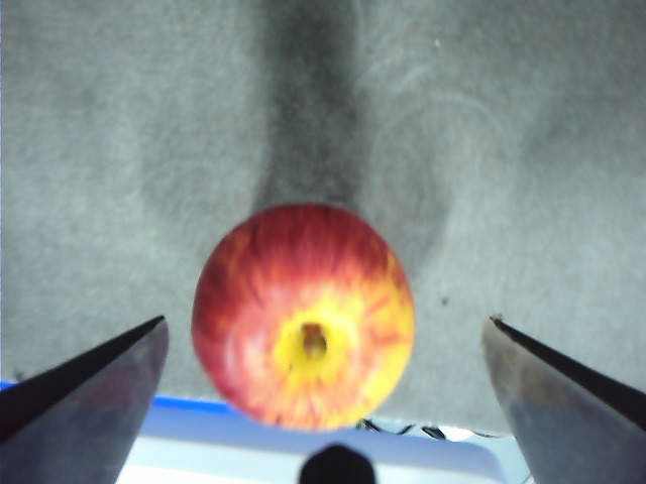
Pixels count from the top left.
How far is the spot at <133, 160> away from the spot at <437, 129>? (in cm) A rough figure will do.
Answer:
roughly 12cm
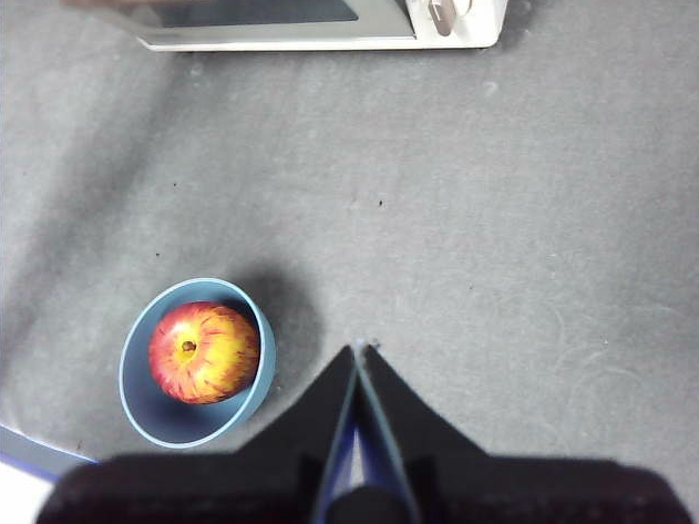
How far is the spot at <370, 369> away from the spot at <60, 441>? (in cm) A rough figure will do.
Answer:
roughly 45cm
